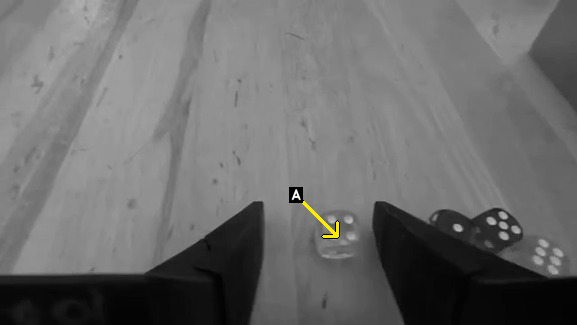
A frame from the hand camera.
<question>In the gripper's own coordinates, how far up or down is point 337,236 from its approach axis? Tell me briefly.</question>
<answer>Roughly 4 millimetres down.</answer>
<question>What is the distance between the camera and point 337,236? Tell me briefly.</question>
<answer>The depth is 102 millimetres.</answer>
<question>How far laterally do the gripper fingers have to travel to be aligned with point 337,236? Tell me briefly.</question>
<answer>It's 6 millimetres to the right.</answer>
